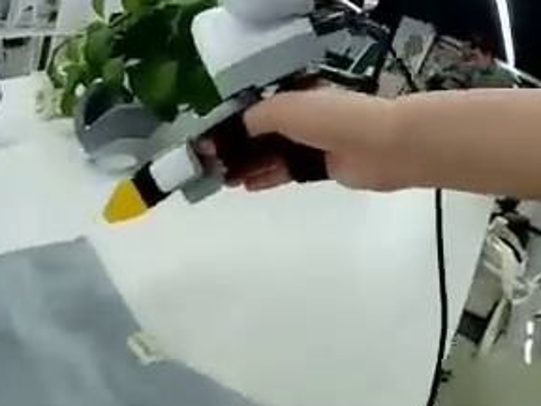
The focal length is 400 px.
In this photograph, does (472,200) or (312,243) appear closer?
(312,243)

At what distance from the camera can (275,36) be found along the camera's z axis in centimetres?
21.4

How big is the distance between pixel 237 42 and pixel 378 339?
266mm

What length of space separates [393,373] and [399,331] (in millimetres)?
62

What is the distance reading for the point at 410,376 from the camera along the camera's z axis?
0.951ft

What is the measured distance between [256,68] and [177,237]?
22.1 centimetres

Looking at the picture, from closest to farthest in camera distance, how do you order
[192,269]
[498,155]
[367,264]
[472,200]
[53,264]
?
[498,155] < [53,264] < [192,269] < [367,264] < [472,200]

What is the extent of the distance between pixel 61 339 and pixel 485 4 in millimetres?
4910

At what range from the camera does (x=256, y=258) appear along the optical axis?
1.303 feet

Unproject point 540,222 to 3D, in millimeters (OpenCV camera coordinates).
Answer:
(826, 20, 1035)

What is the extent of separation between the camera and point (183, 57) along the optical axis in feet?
1.74

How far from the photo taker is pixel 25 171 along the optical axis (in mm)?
443

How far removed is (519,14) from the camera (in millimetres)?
3546

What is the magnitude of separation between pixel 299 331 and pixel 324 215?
25.9cm

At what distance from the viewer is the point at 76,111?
56.1 centimetres

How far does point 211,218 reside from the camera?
17.62 inches

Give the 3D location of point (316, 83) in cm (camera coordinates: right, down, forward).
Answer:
(2.4, -7.1, 22.7)

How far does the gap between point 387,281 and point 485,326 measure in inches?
24.44

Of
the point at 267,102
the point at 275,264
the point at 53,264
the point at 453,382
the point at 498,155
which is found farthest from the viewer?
the point at 453,382

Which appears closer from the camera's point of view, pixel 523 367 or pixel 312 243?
pixel 312 243

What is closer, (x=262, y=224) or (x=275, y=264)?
(x=275, y=264)

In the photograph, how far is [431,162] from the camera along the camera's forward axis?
184 mm

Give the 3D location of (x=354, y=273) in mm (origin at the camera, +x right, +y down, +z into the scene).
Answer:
(91, 76, 423)
